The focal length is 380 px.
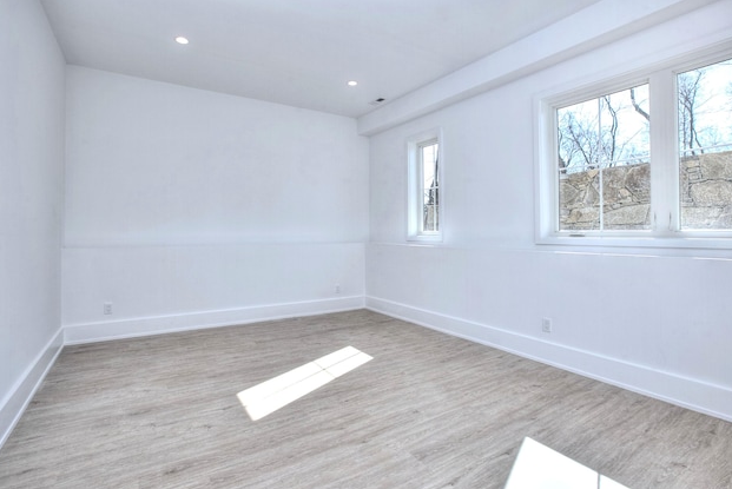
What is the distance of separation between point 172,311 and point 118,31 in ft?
9.01

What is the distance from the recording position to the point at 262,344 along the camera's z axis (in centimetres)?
373

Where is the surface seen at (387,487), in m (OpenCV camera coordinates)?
(0.09, 1.04, 1.60)

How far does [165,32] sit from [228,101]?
1.44 metres

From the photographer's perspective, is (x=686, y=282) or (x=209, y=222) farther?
(x=209, y=222)

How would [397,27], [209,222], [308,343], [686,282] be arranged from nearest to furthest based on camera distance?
[686,282]
[397,27]
[308,343]
[209,222]

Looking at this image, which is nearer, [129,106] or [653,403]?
[653,403]

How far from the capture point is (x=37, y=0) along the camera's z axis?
8.78 ft

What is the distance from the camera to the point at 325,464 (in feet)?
5.79

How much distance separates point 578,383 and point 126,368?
351 cm

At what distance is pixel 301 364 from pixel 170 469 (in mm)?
1460

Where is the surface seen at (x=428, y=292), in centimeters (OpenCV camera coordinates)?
(73, 57, 439)

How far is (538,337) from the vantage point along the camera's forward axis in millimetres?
3219

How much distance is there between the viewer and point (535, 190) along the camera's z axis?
11.0 ft

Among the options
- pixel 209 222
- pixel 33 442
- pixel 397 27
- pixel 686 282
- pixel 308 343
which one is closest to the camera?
pixel 33 442

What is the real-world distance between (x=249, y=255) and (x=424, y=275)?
217cm

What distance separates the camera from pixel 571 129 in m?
3.27

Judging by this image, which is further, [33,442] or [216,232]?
[216,232]

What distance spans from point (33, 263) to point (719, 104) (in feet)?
15.6

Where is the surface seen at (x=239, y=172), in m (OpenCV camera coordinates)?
(-1.58, -0.90, 4.72)

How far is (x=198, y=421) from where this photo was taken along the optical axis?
2.20 meters

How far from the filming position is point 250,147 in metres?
4.79

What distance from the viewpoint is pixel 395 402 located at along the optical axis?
243 cm
